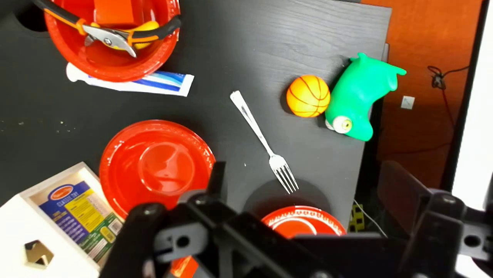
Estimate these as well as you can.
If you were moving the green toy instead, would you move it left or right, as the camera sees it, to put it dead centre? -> left
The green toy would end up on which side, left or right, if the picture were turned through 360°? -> right
